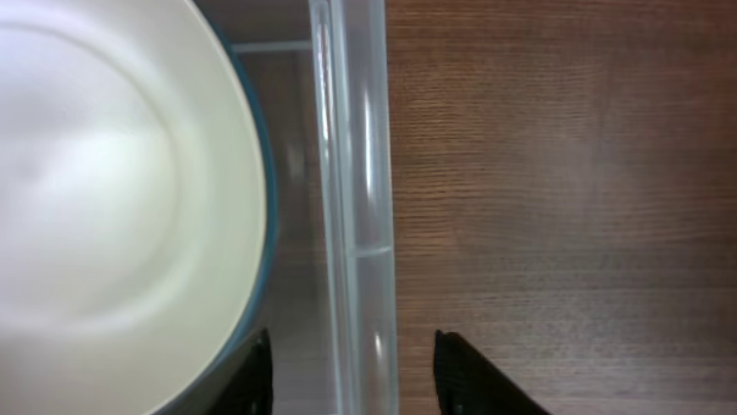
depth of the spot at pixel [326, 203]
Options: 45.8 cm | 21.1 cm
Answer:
21.1 cm
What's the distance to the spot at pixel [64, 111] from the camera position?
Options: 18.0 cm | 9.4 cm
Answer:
18.0 cm
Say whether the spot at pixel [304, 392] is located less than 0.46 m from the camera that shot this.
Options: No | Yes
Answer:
Yes
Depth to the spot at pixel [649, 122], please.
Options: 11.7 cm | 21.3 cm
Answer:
21.3 cm
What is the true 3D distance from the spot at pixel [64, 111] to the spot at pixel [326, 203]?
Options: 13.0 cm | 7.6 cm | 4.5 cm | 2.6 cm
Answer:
13.0 cm
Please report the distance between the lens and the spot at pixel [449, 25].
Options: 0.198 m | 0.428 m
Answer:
0.198 m
